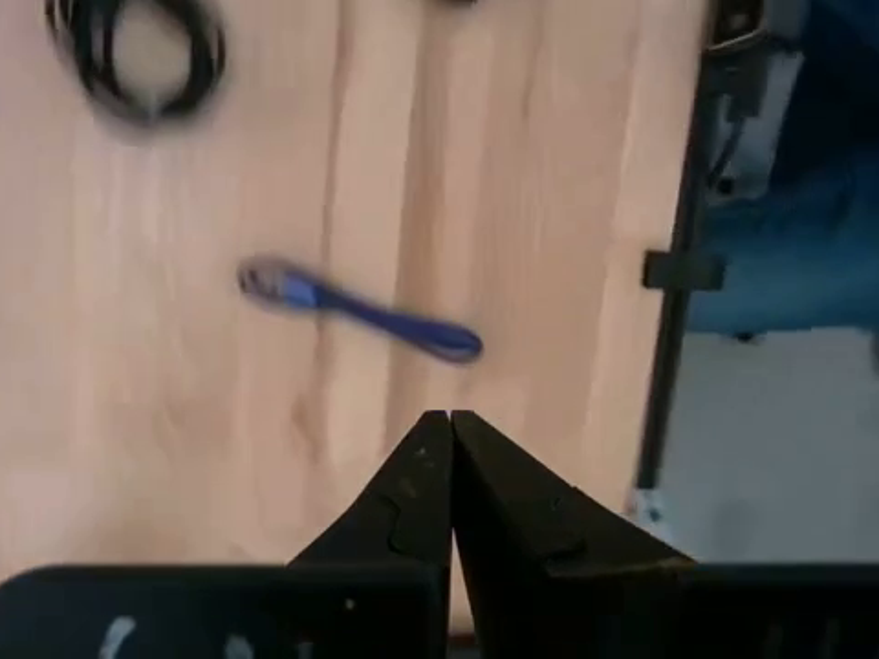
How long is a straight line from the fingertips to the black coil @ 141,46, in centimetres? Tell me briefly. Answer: Estimated at 31.3 centimetres.
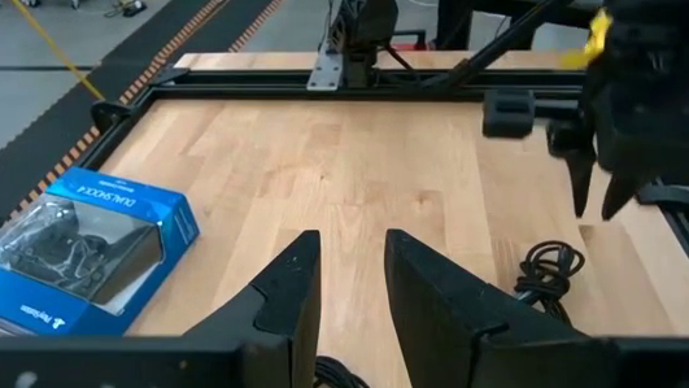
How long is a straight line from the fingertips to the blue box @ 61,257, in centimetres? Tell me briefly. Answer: Estimated at 39.8 centimetres.
